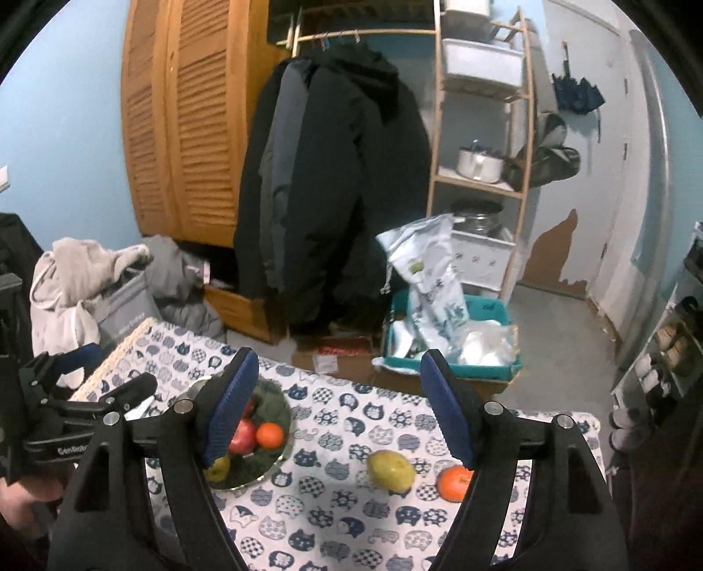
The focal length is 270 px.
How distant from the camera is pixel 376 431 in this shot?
0.418m

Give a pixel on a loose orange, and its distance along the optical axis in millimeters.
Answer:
(452, 483), 296 millimeters

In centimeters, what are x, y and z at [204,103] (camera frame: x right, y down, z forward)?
(-42.2, -56.0, 62.6)

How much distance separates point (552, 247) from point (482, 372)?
4.306ft

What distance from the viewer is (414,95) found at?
2.716 feet

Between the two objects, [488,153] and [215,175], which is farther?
[215,175]

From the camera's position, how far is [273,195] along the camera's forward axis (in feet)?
2.063

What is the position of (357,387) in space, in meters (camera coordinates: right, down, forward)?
(0.034, 0.193, 0.482)

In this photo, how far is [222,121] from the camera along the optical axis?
64.3cm

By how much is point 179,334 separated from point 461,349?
702mm

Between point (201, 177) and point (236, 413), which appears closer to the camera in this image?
point (236, 413)

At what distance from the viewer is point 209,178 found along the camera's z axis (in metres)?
0.763

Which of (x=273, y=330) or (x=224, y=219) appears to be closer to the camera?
(x=224, y=219)

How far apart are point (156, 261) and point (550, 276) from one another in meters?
2.119

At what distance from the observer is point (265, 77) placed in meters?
0.612

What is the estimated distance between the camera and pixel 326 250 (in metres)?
0.653

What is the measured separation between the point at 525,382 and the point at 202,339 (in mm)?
1185

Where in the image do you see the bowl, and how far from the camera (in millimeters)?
(275, 408), 458 millimeters

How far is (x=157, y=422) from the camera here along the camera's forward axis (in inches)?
2.54
